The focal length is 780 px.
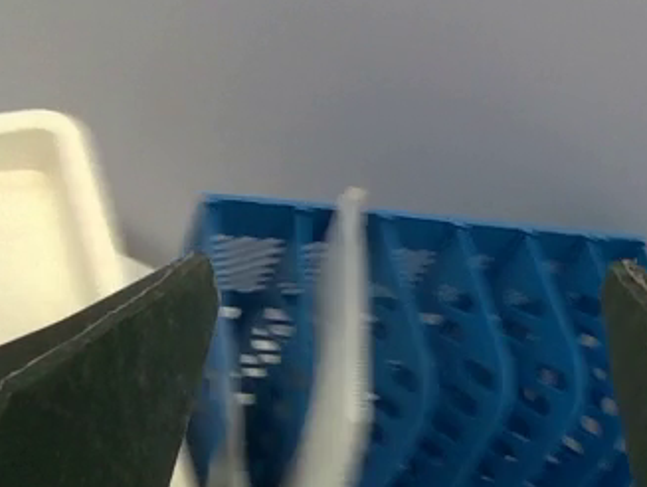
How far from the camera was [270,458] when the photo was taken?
418 millimetres

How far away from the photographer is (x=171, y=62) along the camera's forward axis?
0.605 metres

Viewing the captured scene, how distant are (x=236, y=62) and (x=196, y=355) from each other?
0.465 m

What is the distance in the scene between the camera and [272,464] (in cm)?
41.4

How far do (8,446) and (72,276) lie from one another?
1.222 ft

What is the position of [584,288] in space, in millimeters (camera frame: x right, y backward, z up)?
(178, -514, -31)

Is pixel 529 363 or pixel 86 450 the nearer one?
pixel 86 450

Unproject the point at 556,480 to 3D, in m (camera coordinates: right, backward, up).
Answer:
(0.161, -0.528, -0.163)

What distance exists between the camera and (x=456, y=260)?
0.482 meters

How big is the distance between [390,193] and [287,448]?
0.866ft

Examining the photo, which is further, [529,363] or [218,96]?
[218,96]

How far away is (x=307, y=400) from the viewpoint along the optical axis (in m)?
0.399

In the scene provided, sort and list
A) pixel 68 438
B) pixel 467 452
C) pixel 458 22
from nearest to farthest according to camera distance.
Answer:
1. pixel 68 438
2. pixel 467 452
3. pixel 458 22

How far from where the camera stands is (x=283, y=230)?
459 mm

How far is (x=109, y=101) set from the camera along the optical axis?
653 millimetres

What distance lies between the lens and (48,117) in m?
0.461

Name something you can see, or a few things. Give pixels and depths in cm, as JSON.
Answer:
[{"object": "rack", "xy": [499, 357], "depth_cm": 43.6}, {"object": "sheet", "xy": [325, 396], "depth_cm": 36.1}]

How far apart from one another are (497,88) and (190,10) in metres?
0.228
